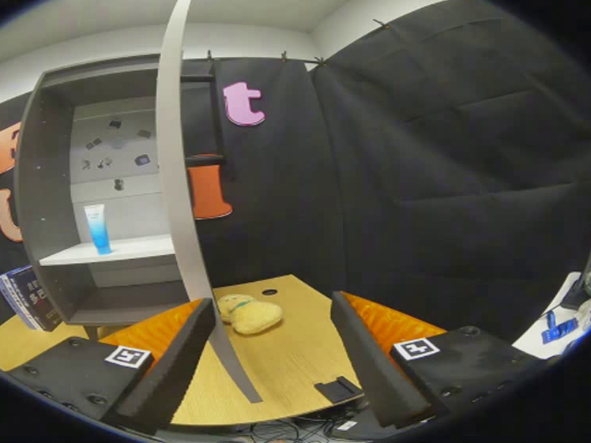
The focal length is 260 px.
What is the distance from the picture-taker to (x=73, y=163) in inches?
23.91

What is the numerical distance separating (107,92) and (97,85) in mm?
76

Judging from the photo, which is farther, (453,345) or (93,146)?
(93,146)

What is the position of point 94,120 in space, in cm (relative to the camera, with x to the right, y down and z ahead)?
(-68.3, -40.0, 62.8)

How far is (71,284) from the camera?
1.716ft

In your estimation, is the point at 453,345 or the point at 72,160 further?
the point at 72,160

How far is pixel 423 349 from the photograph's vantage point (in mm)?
77

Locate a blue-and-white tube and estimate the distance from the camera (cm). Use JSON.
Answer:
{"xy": [98, 229], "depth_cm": 44.3}

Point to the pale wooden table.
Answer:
(292,368)

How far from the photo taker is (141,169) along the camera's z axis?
72.9 centimetres

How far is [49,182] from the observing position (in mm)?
465

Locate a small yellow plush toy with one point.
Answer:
(251,314)

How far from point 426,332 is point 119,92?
0.973 meters

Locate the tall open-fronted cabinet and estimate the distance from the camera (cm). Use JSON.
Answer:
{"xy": [71, 178], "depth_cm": 60.9}

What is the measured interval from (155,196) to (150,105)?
0.380 meters

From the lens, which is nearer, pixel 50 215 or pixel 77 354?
pixel 77 354

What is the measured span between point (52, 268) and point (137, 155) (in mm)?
500

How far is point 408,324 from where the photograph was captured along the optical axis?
10.4 cm

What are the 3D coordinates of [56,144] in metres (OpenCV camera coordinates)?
(-0.706, -0.263, 0.491)

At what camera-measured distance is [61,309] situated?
41.9 cm

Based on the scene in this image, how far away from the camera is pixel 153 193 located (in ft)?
2.469
